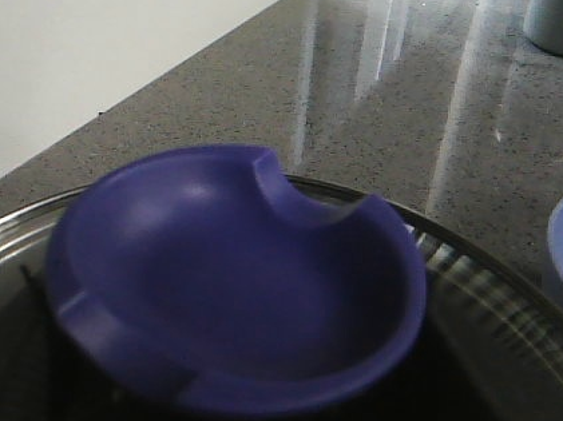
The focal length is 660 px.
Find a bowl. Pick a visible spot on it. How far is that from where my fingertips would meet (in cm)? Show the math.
Where the fingertips would meet: at (232, 306), depth ≈ 11.6 cm
Bowl: at (226, 293), depth ≈ 11.2 cm
Ahead = object depth − fingertip depth = 11.2 − 11.6 = -0.4 cm
Right of the fingertips ≈ -0.1 cm
Down from the fingertips ≈ -0.3 cm
Total distance = √(ahead² + right² + down²) = √((-0.4)² + (-0.1)² + (-0.3)²) = 0.5 cm
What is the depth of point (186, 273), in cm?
11.4
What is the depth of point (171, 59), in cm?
54.6
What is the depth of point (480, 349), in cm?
9.4
